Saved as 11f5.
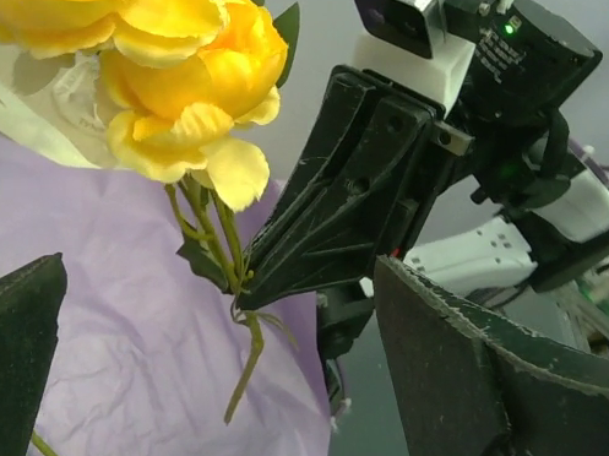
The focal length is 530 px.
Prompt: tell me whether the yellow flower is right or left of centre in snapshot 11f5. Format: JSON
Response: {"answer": "left"}

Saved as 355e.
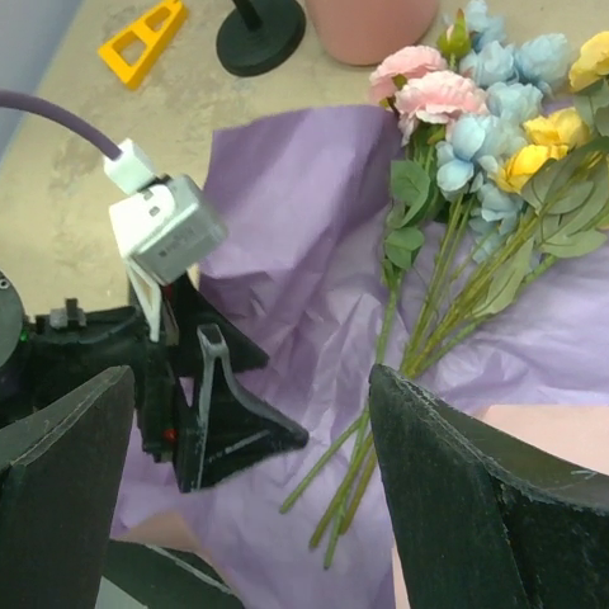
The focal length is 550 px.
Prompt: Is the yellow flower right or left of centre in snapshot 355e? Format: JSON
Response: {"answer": "right"}

